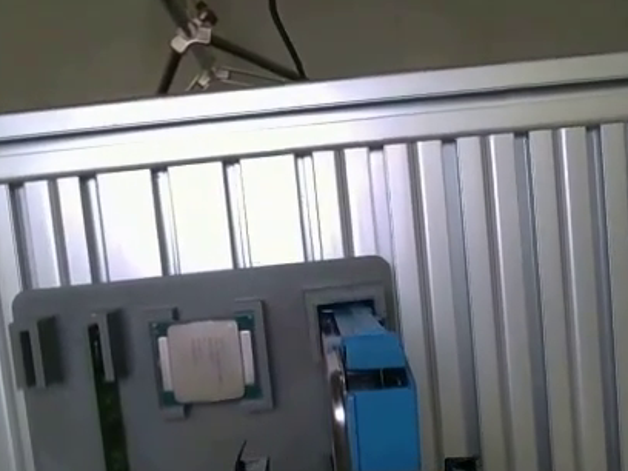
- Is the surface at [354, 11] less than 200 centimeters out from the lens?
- yes
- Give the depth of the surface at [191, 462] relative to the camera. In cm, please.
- around 32.3 centimeters
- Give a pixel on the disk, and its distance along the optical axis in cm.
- [374, 404], 17.4 centimeters
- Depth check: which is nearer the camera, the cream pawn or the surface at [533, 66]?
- not in frame
